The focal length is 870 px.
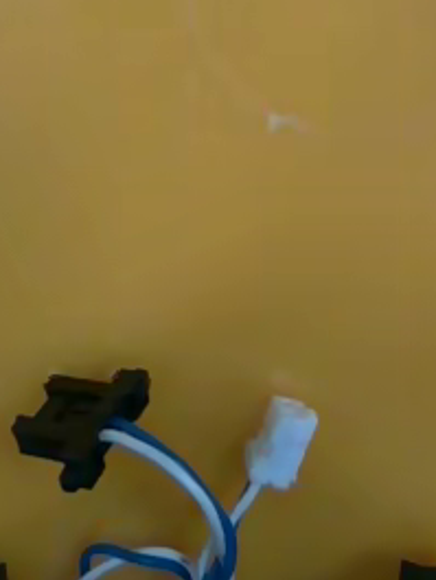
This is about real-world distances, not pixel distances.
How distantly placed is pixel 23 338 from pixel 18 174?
0.059 ft

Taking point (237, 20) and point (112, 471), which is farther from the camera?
point (112, 471)

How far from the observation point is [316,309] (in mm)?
92

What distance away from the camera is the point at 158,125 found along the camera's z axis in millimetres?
82

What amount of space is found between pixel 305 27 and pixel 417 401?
1.70 inches

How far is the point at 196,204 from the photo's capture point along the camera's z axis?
8.6cm

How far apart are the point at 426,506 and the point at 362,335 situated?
0.079 ft

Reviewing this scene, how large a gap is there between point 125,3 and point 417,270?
0.132ft

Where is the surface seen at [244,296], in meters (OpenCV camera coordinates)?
(0.003, 0.000, 0.090)

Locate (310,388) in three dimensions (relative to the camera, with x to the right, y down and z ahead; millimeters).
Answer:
(10, 10, 96)

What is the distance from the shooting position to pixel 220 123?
3.23 inches

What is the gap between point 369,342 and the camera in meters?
0.094

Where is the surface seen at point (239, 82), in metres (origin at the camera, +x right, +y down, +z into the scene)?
(0.002, -0.020, 0.080)

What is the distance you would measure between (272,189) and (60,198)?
21mm

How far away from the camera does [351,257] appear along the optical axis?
0.292 feet

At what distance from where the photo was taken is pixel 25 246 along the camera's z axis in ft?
0.284

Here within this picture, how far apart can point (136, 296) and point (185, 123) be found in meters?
0.019

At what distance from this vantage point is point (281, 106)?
8.2 cm

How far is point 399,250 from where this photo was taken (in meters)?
0.089

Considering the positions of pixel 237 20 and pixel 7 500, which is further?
pixel 7 500
